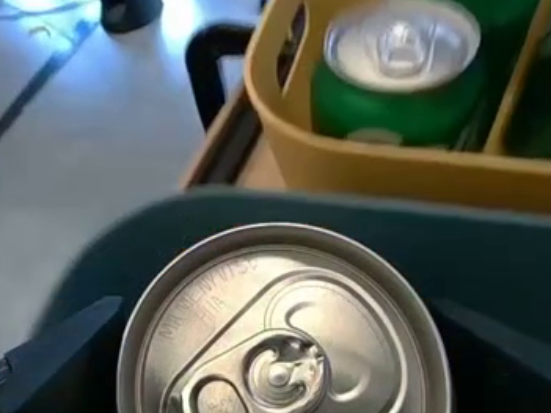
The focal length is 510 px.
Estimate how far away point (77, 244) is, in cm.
147.9
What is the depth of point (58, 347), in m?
0.079
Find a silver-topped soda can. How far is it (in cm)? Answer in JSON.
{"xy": [286, 383], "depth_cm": 7.7}
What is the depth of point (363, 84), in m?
0.180
